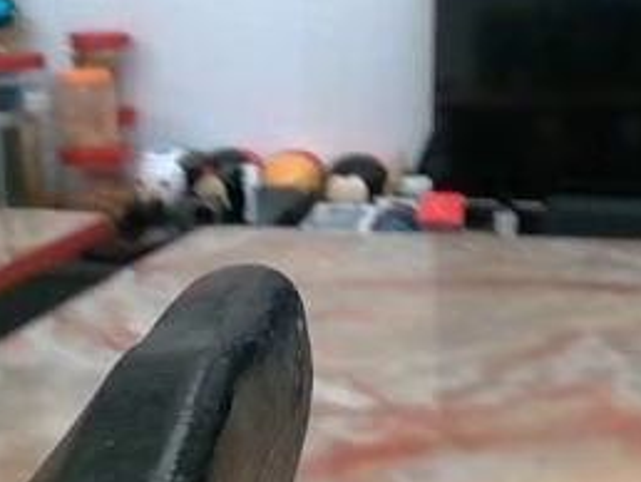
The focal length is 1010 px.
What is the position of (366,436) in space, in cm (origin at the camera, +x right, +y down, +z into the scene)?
(2.4, 9.8, 50.6)

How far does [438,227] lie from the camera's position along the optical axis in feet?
4.60

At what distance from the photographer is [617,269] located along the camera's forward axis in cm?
80.2

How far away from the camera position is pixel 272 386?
8.6 cm

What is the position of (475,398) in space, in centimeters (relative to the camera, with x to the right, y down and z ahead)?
(8.6, 8.6, 54.5)

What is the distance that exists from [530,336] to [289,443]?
563mm

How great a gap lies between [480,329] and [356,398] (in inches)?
5.53

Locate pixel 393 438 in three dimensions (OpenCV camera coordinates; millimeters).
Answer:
(37, 98, 502)

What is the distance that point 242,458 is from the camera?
7.5cm

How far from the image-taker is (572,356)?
60.0 centimetres

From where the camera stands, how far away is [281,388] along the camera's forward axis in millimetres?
89

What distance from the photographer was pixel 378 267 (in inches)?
32.93

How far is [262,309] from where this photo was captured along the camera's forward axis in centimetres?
8.9

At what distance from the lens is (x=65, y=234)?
0.96 metres
